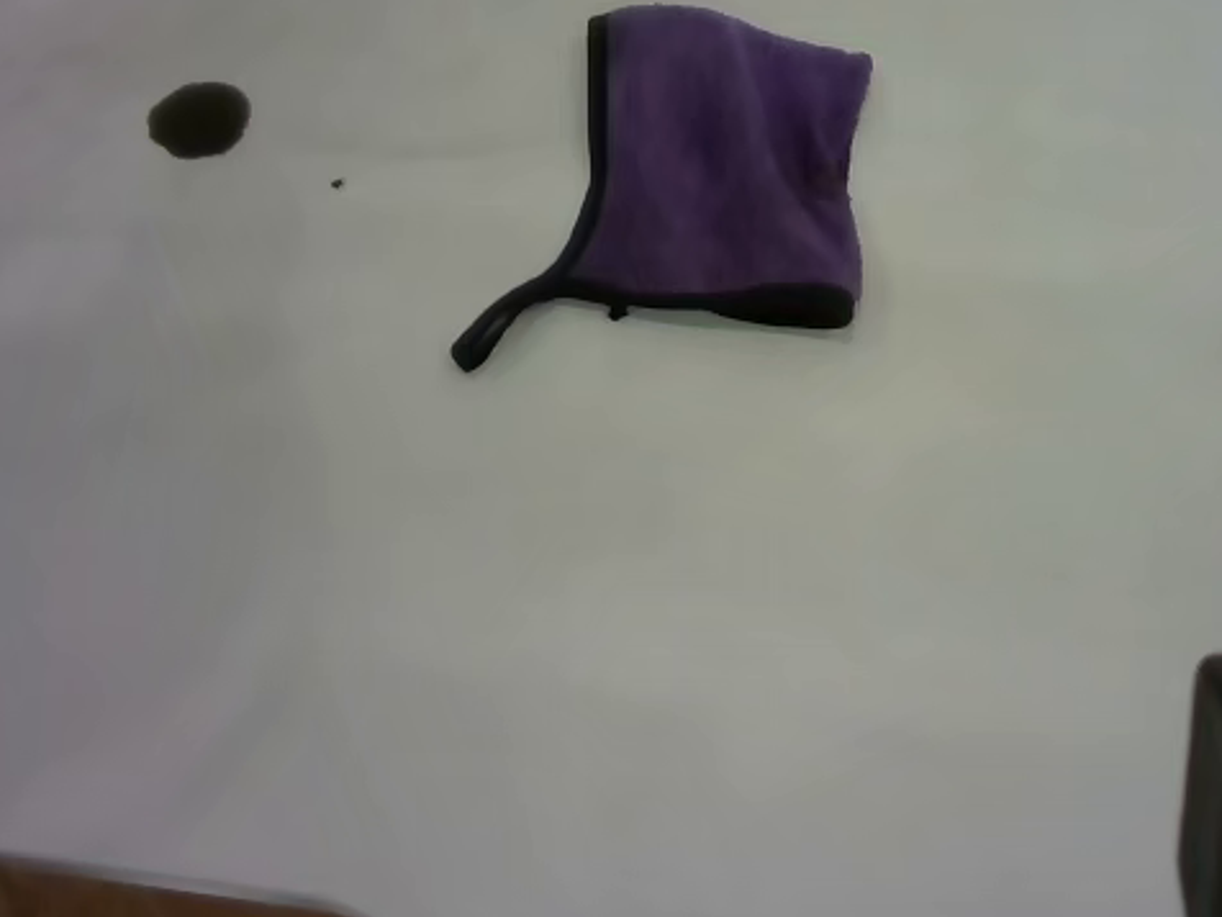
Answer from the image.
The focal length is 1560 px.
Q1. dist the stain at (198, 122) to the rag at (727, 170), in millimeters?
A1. roughly 199mm

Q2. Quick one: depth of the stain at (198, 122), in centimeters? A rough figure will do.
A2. I'd estimate 59cm.

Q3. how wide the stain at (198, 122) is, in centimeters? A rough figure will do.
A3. Maybe 4cm.

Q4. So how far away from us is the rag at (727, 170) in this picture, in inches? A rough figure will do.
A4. Somewhere near 22in.

